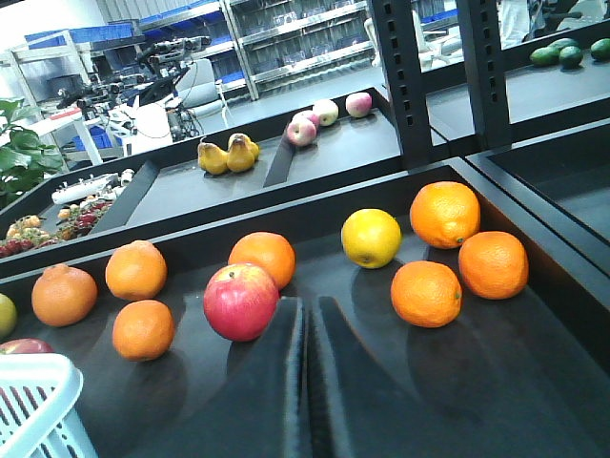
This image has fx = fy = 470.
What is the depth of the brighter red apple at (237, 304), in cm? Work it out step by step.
True size ≈ 9.2 cm
Edge pixels: (222, 336), (257, 266)
Size in pixels = √((257 − 222)² + (336 − 266)²) = 78 px
Depth = focal length × true size ÷ size in pixels = 470 × 9.2 ÷ 78 = 55.4 cm
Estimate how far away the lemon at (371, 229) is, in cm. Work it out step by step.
True size ≈ 8.3 cm
Edge pixels: (371, 209), (371, 268)
Size in pixels = 268 − 209 = 59 px
Depth = focal length × true size ÷ size in pixels = 470 × 8.3 ÷ 59 = 66.1 cm
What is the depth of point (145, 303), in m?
0.636
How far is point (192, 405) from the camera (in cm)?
46.6
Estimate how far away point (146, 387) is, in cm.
58.6
